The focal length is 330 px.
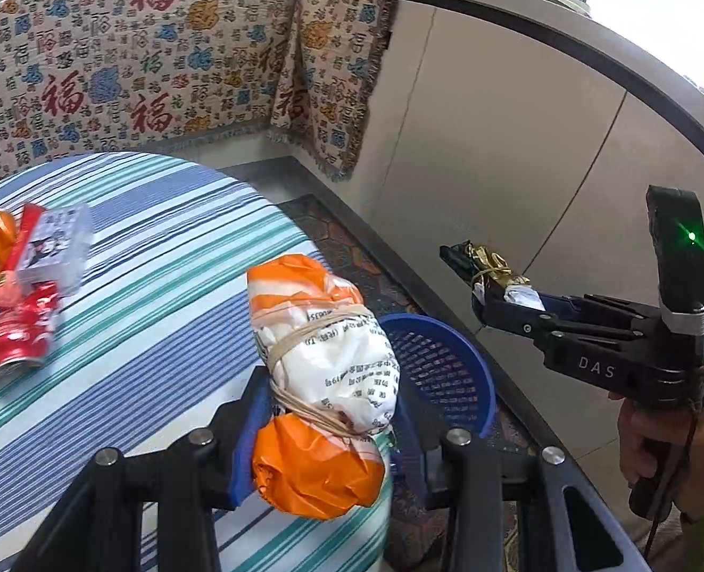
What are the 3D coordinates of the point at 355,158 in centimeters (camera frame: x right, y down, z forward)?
(1.2, -34.7, 84.5)

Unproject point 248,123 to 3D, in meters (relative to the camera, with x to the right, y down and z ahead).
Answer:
(-0.314, -0.506, 0.889)

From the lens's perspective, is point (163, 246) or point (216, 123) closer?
point (163, 246)

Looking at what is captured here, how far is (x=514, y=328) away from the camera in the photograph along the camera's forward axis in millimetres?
176

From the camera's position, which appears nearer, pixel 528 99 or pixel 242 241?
pixel 242 241

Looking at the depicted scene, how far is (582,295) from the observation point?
48.3cm

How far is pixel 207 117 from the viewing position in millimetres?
783

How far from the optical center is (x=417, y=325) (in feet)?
1.74

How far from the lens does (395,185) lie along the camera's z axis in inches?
30.47

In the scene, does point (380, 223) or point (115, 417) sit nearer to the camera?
point (115, 417)

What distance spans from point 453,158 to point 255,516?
668mm

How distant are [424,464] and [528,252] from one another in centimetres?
59.1

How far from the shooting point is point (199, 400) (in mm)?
170

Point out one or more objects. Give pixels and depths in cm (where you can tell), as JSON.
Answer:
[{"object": "crushed red can", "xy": [9, 340]}, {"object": "striped bench", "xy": [121, 334], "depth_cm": 18.0}]

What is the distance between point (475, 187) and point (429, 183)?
0.12 m

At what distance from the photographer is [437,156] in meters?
0.65

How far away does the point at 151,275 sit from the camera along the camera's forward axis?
21.9 cm

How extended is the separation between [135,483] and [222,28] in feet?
3.09
